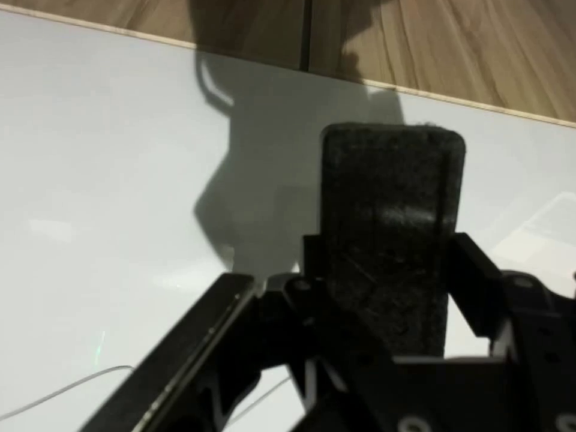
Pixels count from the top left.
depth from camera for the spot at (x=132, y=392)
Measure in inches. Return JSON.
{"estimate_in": 3.4}
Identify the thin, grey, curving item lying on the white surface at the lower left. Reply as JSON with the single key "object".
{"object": "cable"}
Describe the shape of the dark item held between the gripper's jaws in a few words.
Rectangular with rounded corners
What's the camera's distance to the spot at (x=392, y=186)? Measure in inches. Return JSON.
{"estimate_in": 6.3}
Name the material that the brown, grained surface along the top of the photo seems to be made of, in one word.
Wood
